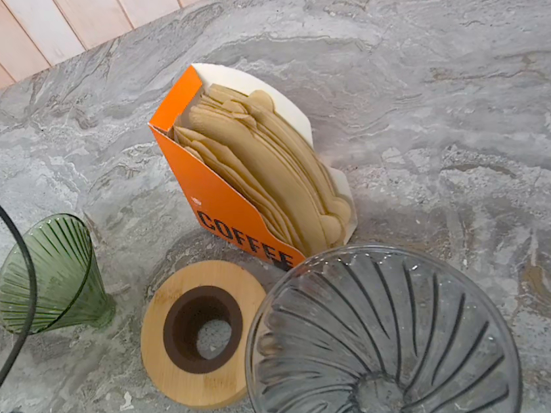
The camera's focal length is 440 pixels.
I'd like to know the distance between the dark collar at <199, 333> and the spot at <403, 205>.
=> The distance is about 16.7 cm.
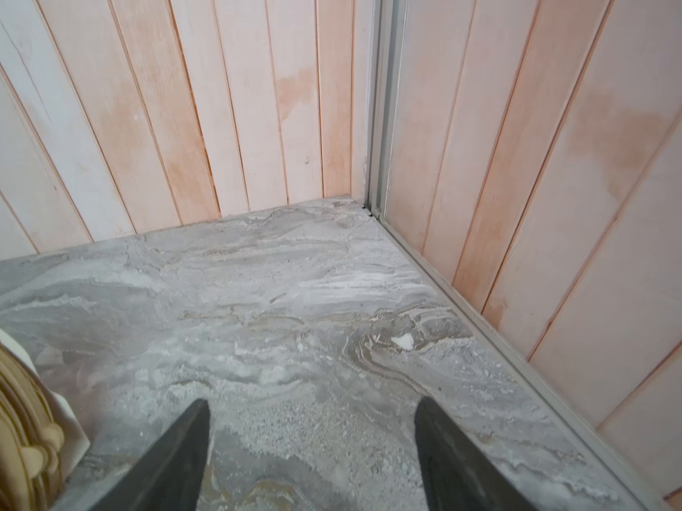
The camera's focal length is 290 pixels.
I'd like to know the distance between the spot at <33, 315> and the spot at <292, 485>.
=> The distance is about 35.6 cm.
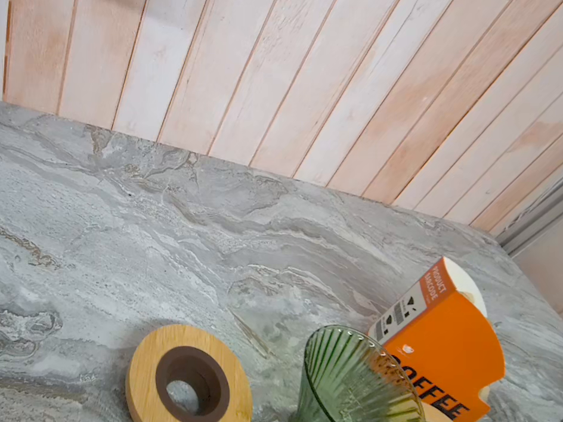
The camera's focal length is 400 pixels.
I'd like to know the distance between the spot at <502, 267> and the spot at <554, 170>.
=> The distance is about 17.8 cm.
